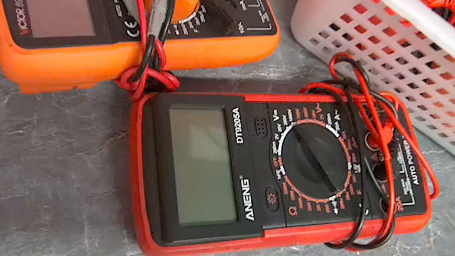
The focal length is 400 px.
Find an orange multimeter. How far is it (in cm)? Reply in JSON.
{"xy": [64, 28], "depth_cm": 20.2}
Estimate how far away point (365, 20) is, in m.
0.230
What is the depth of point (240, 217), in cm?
21.5
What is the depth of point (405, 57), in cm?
23.6
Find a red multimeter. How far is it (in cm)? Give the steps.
Position in the image: (245, 167)
Endpoints: (249, 95), (264, 247)
Span in pixels = √((264 − 249)² + (247 − 95)²) = 153 px
Real span ≈ 8.4 cm
Depth = focal length × real span ÷ span in pixels = 400 × 8.4 ÷ 153 = 22.0 cm
